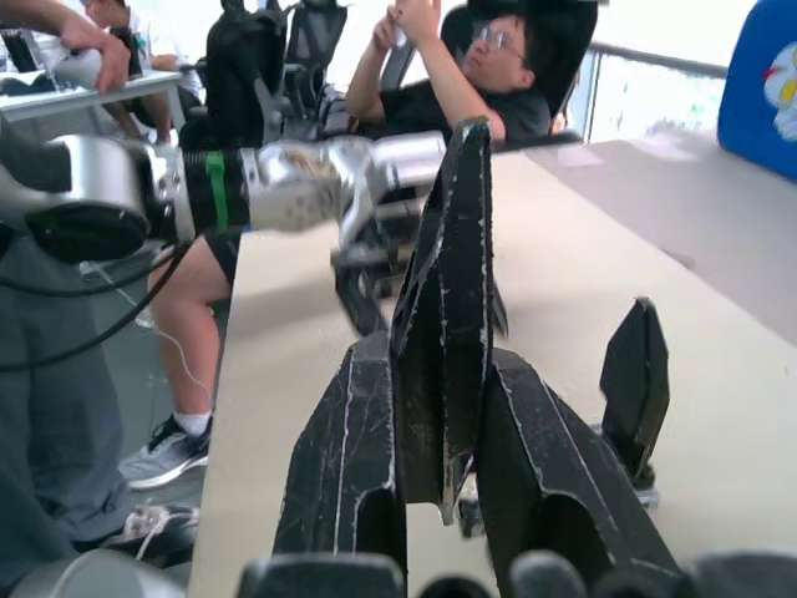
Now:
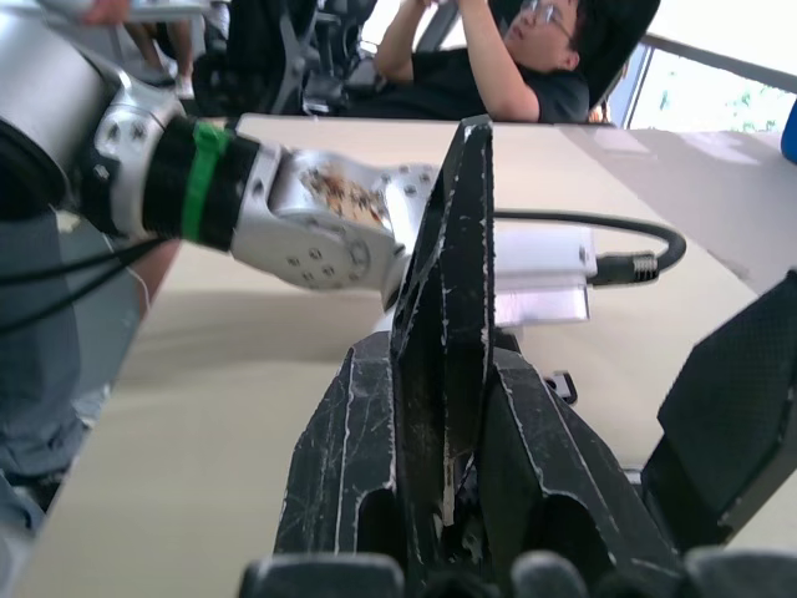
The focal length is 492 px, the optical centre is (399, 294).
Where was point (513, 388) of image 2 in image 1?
on the gripper
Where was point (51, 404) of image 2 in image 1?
[101, 470]
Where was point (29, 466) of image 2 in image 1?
[88, 532]
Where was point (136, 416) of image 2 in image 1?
[232, 454]
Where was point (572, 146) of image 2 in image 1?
[537, 168]
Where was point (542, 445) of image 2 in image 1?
on the gripper
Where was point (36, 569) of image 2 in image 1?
[196, 567]
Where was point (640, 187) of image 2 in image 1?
[599, 198]
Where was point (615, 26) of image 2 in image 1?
[561, 43]
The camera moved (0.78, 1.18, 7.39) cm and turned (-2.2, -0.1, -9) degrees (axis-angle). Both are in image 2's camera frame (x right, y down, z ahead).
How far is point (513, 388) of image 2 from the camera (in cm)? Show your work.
In image 1: it moves with the camera, so can't triangulate
Estimated depth ~ 7.3 cm
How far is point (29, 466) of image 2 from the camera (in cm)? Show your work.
In image 1: (88, 532)
Lens distortion: small
With the camera's turn undone = (88, 532) rotated by (2.2, 0.1, 9) degrees = (63, 459)
Disparity in x = 63 - 29 = 34 px
Pixels from centre = 63 - 399 = -336 px
Depth = (focal length * move right - pixels from centre * move ahead) / disparity = (492 * 0.78 - (-336) * 7.39) / 34 = (383.76 - (-2483.04)) / 34 = 2866.8 / 34 = 84.3 cm
